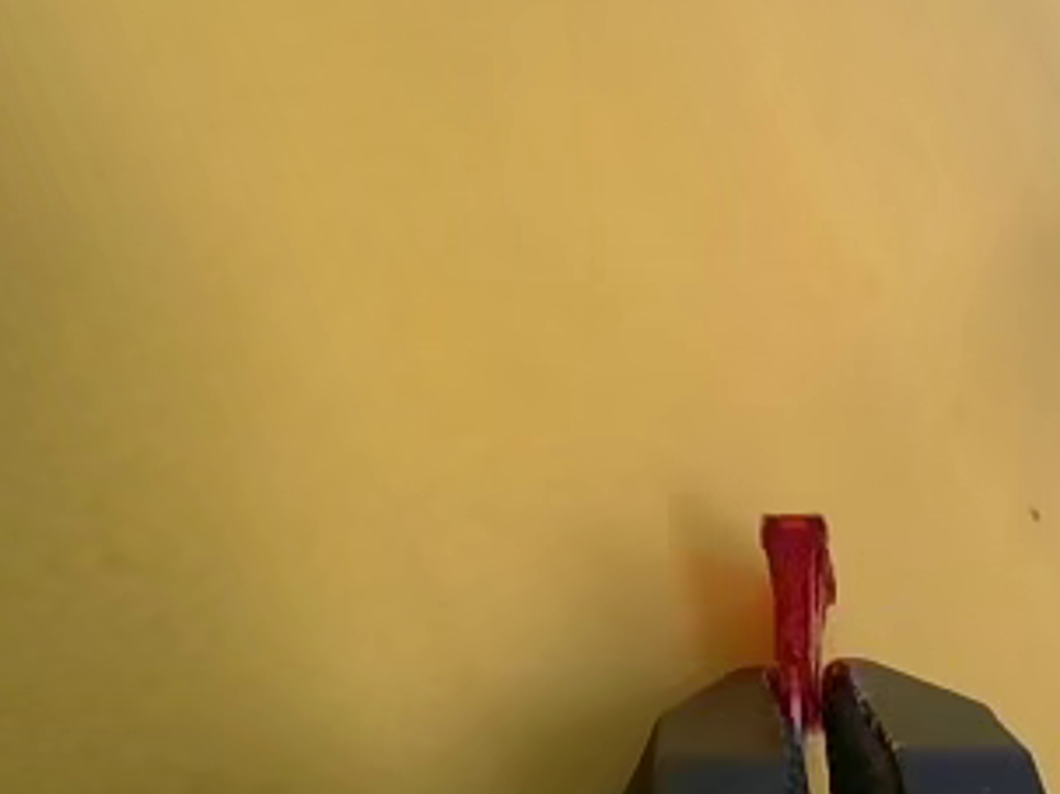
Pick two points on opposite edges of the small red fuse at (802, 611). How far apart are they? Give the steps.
Actual size: about 1.6 cm
Edges: (792, 516), (815, 729)
Apparent size = sqrt((815 - 792)^2 + (729 - 516)^2) = 214 px
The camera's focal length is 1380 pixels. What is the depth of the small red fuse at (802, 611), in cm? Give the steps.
Distance = focal length * actual size / apparent size = 1380 * 1.6 / 214 = 10.3 cm
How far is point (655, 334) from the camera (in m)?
0.113
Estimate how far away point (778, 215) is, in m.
0.135
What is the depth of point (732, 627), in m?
0.108
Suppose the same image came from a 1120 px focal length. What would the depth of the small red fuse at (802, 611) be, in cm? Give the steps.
Distance = focal length * actual size / apparent size = 1120 * 1.6 / 214 = 8.4 cm
